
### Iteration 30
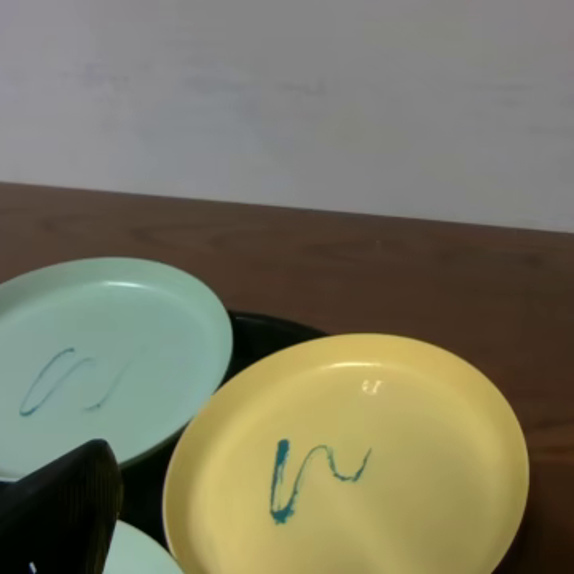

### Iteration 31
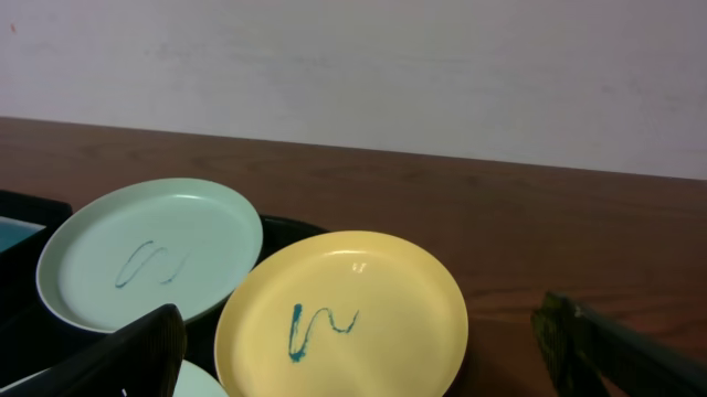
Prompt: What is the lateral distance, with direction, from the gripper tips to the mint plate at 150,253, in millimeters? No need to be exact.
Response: left by 190 mm

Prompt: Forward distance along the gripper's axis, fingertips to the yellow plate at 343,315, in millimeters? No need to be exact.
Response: 148 mm

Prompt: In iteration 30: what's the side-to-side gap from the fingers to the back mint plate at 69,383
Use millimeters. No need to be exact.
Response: left by 185 mm

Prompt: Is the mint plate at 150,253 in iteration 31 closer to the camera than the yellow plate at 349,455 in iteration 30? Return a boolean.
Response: false

